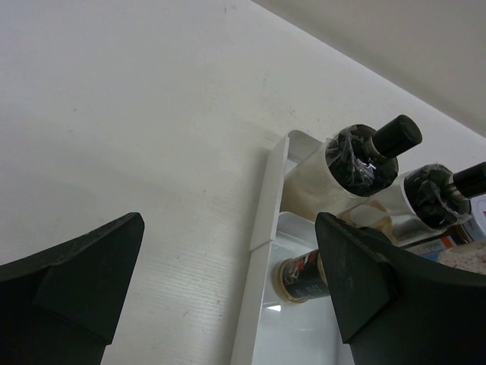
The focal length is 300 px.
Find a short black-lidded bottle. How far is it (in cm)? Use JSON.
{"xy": [355, 165], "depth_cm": 22.2}
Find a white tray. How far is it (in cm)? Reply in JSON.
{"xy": [279, 332], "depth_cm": 25.1}
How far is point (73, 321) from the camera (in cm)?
9.0
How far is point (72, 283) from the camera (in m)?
0.090
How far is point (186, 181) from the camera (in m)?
0.284
